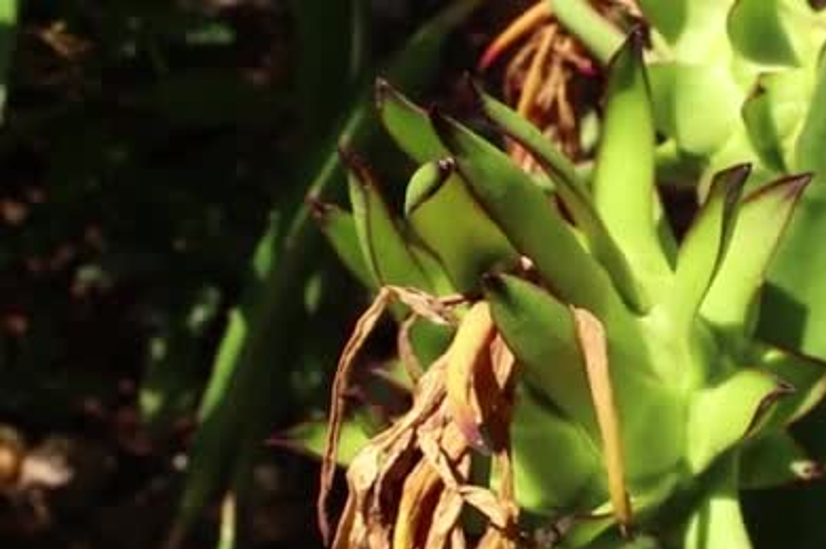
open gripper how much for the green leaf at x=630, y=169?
1.2 centimeters
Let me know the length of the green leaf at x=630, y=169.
5.3 centimeters
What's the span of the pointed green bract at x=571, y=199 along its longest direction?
5.4 centimeters
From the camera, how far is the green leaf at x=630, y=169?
65.2 centimeters
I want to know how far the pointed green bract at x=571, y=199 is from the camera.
62.8 centimeters
